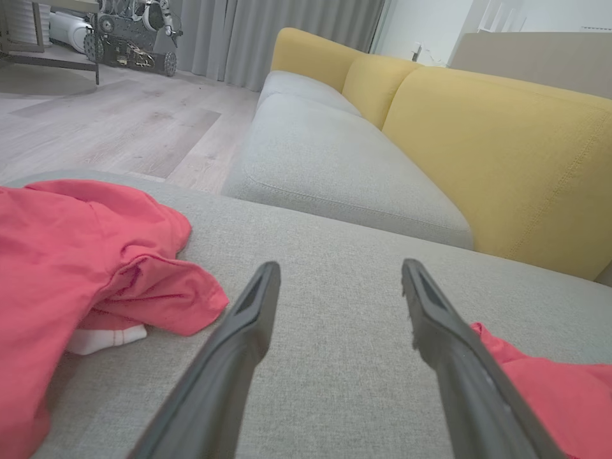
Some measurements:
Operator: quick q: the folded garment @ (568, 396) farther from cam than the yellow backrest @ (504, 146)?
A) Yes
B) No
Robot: B
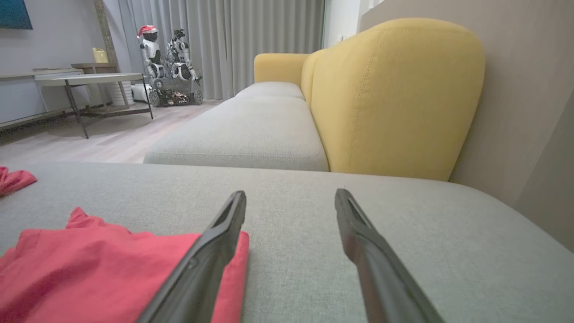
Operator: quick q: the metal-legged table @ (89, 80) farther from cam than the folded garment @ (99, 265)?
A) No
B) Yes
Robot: B
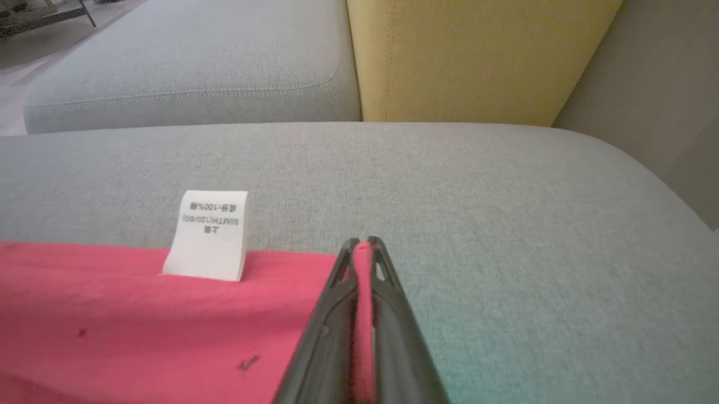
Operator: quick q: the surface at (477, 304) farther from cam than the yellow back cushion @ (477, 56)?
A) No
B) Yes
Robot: A
